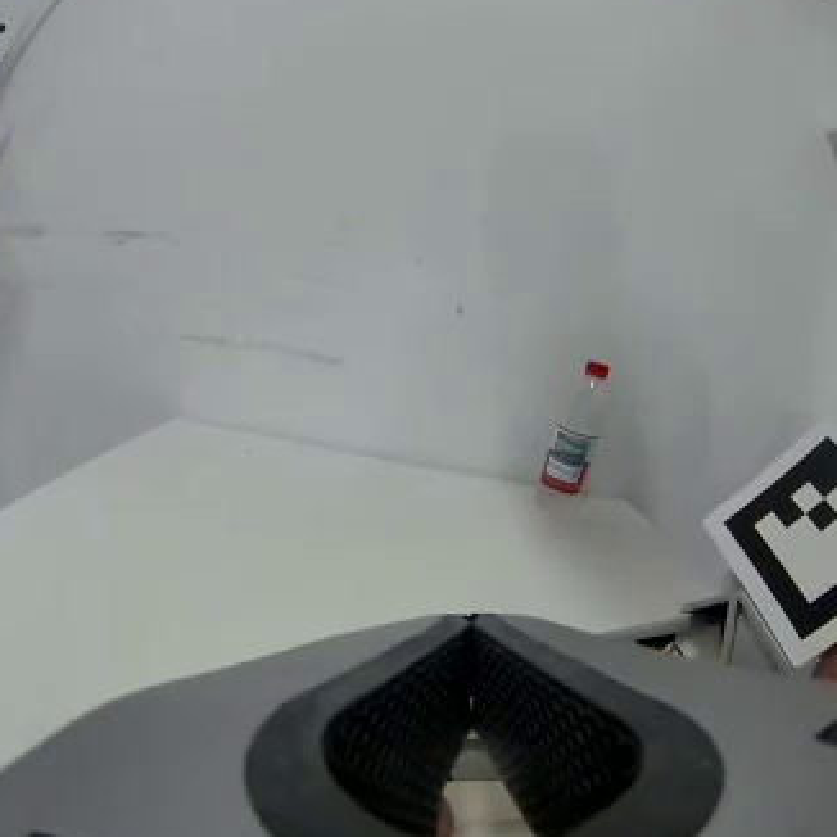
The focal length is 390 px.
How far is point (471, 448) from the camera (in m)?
0.653
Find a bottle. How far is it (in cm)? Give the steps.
Location: (573, 445)
Opposite edges: (559, 492), (598, 362)
Span in pixels = √((598 - 559)² + (492 - 362)²) = 136 px
Actual span ≈ 20.0 cm
Distance from the camera = focal length × actual span / span in pixels = 390 × 20.0 / 136 = 57.4 cm
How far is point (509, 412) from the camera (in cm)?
64.5
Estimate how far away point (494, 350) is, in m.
0.620
